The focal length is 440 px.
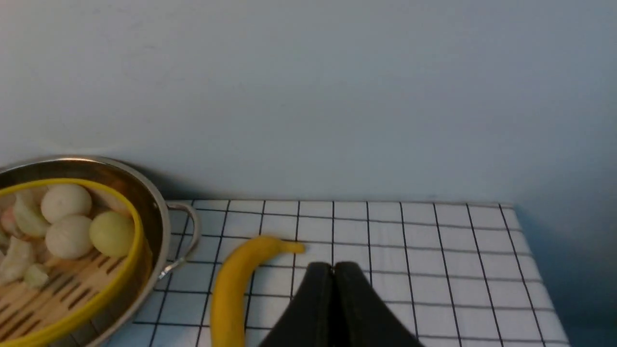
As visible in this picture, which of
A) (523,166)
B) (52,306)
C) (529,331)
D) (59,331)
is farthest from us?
(523,166)

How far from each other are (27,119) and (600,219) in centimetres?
79.6

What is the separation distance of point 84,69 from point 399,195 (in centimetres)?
41.7

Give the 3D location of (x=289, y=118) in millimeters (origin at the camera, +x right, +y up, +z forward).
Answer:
(-33, 73, 503)

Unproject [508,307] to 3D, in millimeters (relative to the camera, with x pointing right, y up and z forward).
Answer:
(228, -150, 525)

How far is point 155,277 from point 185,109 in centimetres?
18.6

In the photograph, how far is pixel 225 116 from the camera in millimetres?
501

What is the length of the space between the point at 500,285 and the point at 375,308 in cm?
51.4

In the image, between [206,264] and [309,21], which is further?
[206,264]

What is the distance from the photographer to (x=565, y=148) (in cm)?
54.7

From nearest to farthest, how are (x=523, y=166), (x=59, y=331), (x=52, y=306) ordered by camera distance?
(x=59, y=331) < (x=52, y=306) < (x=523, y=166)

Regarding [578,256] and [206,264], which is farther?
[578,256]

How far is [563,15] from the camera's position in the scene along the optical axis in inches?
16.17

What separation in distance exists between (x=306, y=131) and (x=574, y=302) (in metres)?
0.723

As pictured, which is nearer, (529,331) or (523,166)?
(529,331)

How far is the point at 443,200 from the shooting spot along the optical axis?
0.631m

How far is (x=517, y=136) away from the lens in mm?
530

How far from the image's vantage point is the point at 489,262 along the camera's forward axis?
1.862 ft

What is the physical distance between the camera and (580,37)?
1.401ft

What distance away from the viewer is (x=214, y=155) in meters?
0.555

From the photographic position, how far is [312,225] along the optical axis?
0.594m

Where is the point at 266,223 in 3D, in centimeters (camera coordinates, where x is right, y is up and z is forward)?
(-7.0, -5.7, 59.3)

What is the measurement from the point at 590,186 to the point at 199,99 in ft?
1.747
